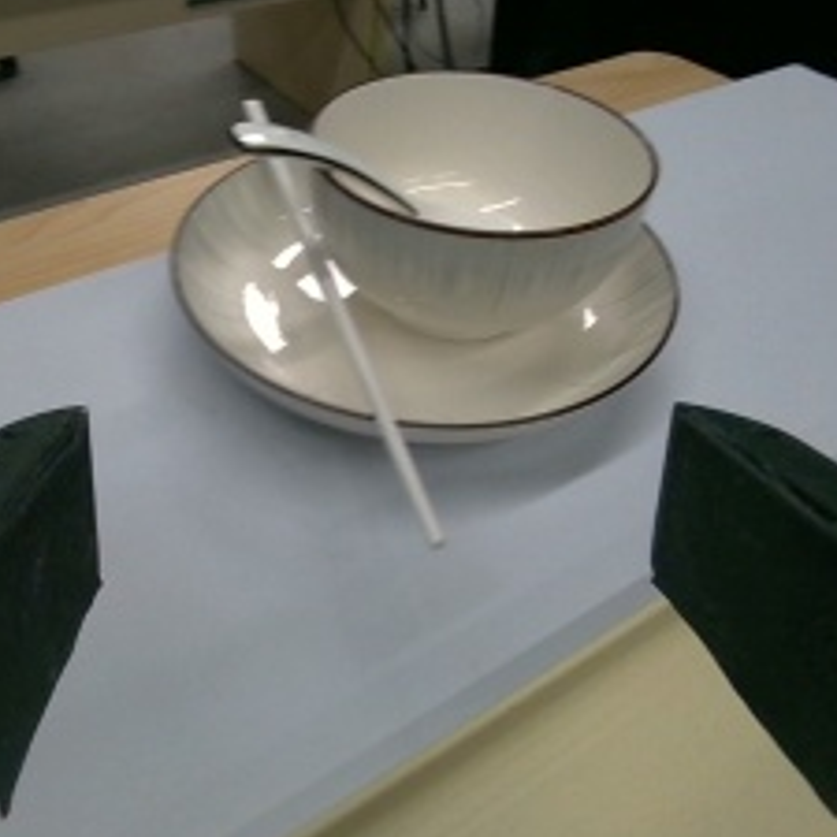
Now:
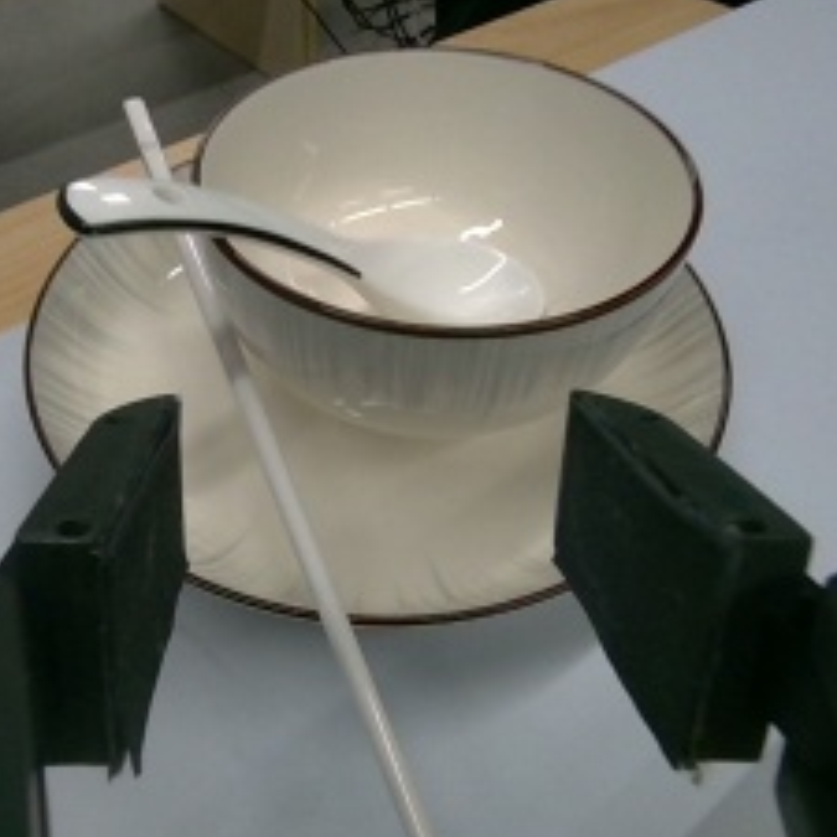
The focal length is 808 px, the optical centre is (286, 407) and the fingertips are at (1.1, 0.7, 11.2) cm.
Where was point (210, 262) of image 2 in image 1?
[317, 190]
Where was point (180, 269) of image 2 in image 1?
[283, 217]
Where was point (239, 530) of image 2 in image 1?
[317, 386]
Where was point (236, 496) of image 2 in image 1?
[317, 367]
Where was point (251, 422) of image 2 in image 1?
[336, 317]
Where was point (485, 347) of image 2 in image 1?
[498, 247]
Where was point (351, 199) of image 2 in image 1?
[412, 177]
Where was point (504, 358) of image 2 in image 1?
[510, 256]
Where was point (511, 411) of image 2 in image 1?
[514, 304]
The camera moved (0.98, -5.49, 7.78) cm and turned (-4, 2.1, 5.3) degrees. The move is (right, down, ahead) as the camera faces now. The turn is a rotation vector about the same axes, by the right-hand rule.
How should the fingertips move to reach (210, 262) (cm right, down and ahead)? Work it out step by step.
Match in image 1: (317, 190)
Lens distortion: small
With the camera's turn undone = (317, 190) rotated by (4, -2.1, -5.3) degrees = (265, 128)
Shift in y = 128 − 262 = -134 px
Pixels from centre = 128 − 407 = -279 px
Depth = (focal length × move down − pixels from centre × move ahead) / shift = (808 × (-5.49) − (-279) × 7.78) / (-134) = (-4435.92 − (-2170.62)) / (-134) = -2265.3 / (-134) = 16.9 cm
Right of the camera = (x − centre x) × depth / focal length = (210 − 286) × 16.9 / 808 = -1.6 cm
Down from the camera = (y − centre y) × depth / focal length = (262 − 407) × 16.9 / 808 = -3.0 cm
Offset = (right, down, depth) − fingertips = (-1.6, -3.0, 16.9) − (1.1, 0.7, 11.2) = (-2.7, -3.7, 5.7) cm
Would the fingertips close on that exact spot? no
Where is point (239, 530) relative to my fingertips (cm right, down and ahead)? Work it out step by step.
Match in image 1: (317, 386)
Lens distortion: small
With the camera's turn undone = (317, 386) rotated by (4, -2.1, -5.3) degrees = (283, 328)
Shift in y = 328 − 530 = -202 px
Pixels from centre = 328 − 407 = -79 px
Depth = (focal length × move down − pixels from centre × move ahead) / shift = (808 × (-5.49) − (-79) × 7.78) / (-202) = (-4435.92 − (-614.62)) / (-202) = -3821.3 / (-202) = 18.9 cm
Right of the camera = (x − centre x) × depth / focal length = (239 − 286) × 18.9 / 808 = -1.1 cm
Down from the camera = (y − centre y) × depth / focal length = (530 − 407) × 18.9 / 808 = 2.9 cm
Offset = (right, down, depth) − fingertips = (-1.1, 2.9, 18.9) − (1.1, 0.7, 11.2) = (-2.2, 2.2, 7.7) cm
Would the fingertips close on that exact spot? no
